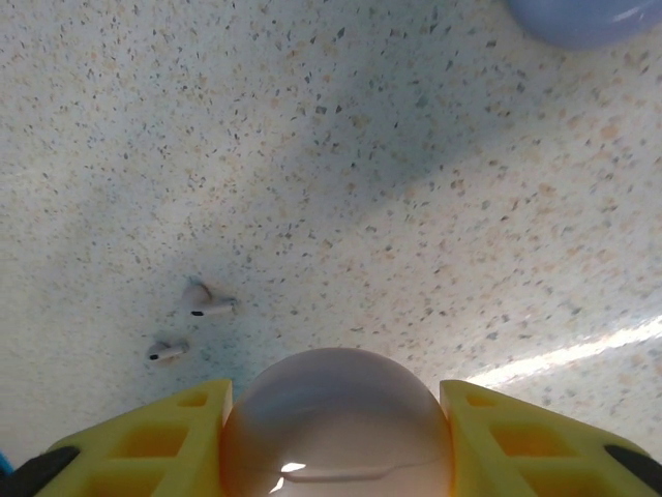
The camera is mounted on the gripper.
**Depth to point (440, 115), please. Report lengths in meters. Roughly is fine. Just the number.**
0.14

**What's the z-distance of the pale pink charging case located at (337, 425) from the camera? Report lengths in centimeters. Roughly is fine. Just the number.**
7

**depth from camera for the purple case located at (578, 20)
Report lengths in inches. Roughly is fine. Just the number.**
4

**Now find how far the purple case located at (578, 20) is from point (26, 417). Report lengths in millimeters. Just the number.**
551

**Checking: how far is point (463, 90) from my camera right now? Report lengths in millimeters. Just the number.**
136

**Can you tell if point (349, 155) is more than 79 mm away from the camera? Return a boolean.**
true

